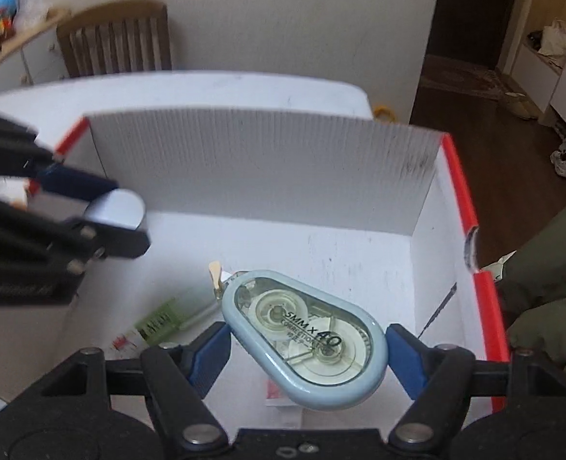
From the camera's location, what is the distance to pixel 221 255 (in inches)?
11.18

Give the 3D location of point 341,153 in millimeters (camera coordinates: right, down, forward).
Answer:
(41, -55, 252)

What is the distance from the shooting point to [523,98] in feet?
6.44

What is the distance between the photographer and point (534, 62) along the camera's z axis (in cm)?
188.6

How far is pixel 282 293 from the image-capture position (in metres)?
0.14

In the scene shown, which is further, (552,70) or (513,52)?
(513,52)

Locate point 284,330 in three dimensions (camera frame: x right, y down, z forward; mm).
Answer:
(0, 38, 132)

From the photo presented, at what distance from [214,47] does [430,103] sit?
143.7 centimetres

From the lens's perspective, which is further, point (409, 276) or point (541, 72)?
point (541, 72)

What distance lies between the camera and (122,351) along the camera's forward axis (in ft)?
0.68

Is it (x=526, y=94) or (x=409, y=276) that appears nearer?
(x=409, y=276)

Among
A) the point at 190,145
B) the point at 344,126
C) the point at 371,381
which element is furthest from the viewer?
the point at 190,145

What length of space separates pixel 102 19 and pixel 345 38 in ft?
2.71

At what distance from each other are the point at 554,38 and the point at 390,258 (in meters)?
2.62

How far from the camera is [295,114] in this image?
23.6 cm

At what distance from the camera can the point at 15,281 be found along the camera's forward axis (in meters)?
0.10

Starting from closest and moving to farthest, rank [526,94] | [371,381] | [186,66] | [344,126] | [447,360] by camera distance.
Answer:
1. [447,360]
2. [371,381]
3. [344,126]
4. [186,66]
5. [526,94]

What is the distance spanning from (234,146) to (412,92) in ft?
3.73

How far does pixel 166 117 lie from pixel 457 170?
20.1 cm

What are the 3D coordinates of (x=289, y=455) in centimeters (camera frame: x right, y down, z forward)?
(0.0, 3.6, 5.0)

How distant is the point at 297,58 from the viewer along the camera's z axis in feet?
3.68

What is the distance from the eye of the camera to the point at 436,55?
94.26 inches

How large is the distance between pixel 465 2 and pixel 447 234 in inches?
109.32
